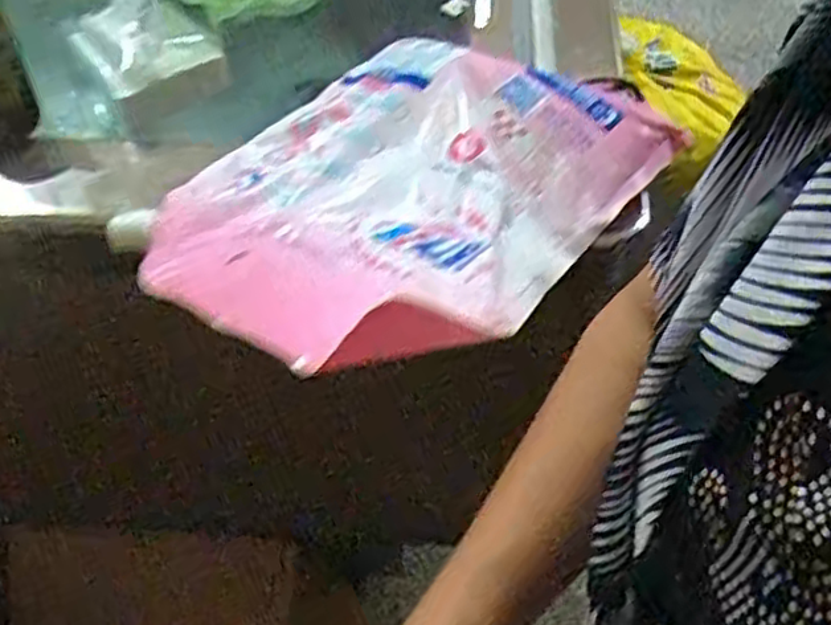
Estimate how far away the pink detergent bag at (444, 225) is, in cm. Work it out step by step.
Edge pixels: (140, 286), (685, 140)
Actual span ≈ 34.4 cm
Apparent span = √((685 − 140)² + (286 − 140)²) = 564 px
Focal length ≈ 830 px
Distance from the camera = focal length × actual span ÷ apparent span = 830 × 34.4 ÷ 564 = 50.6 cm
